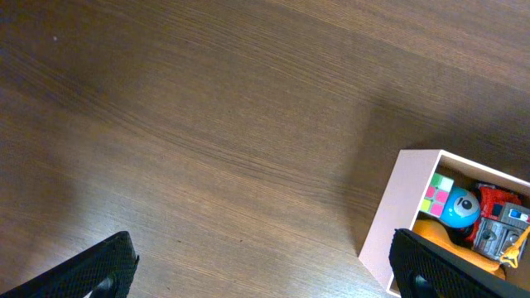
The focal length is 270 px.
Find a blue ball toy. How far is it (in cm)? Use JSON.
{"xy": [460, 213], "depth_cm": 36.9}
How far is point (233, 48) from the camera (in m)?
0.435
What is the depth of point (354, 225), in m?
0.427
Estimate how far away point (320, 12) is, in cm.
43.4
